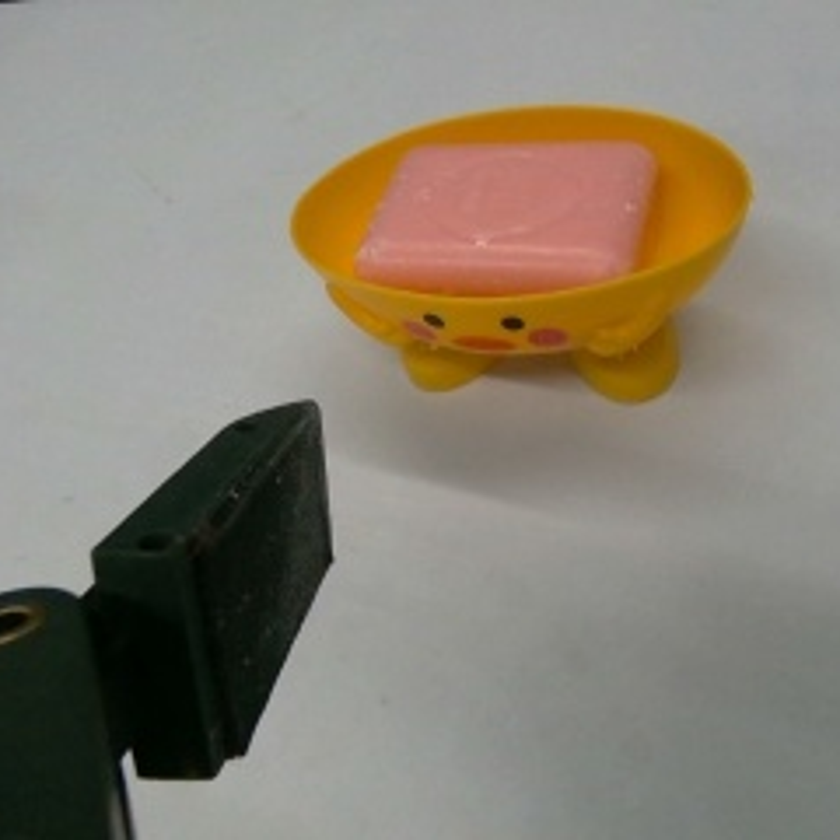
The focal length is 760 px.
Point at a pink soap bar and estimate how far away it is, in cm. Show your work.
Pixel: (516, 215)
Endpoints: (369, 218), (645, 218)
Size in the image = 645 − 369 = 276 px
Physical size ≈ 7.5 cm
Depth = focal length × physical size / size in the image = 760 × 7.5 / 276 = 20.7 cm
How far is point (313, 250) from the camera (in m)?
0.212
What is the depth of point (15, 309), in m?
0.322
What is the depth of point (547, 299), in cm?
17.6
